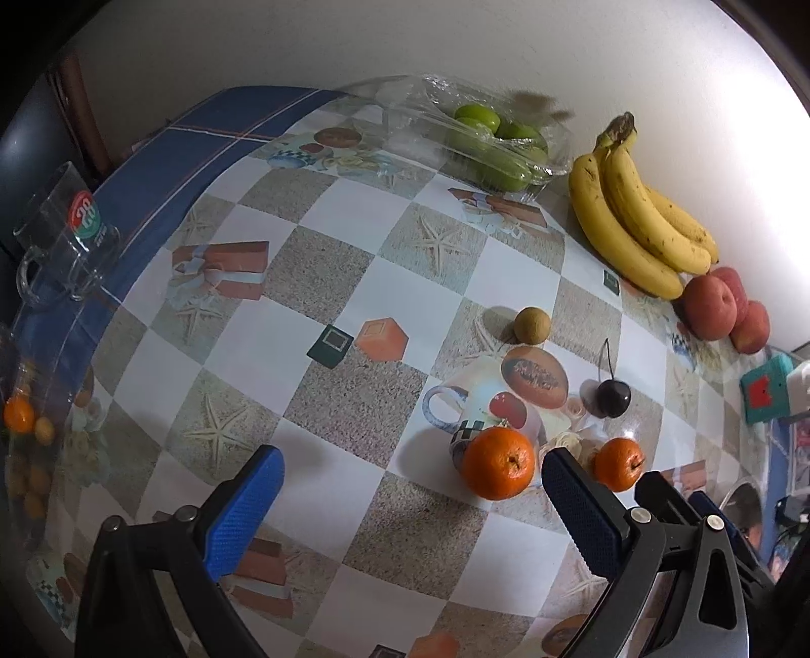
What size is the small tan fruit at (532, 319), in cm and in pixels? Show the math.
Real size ≈ 2.4 cm
Endpoints: (532, 306), (532, 344)
Size in pixels = 344 - 306 = 38 px
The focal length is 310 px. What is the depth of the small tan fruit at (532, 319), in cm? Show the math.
Depth = focal length · real size / size in pixels = 310 · 2.4 / 38 = 19.6 cm
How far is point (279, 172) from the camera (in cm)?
22.6
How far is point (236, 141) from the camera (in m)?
0.253
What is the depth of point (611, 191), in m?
0.214
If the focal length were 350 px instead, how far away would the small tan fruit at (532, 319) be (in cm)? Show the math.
Depth = focal length · real size / size in pixels = 350 · 2.4 / 38 = 22.1 cm
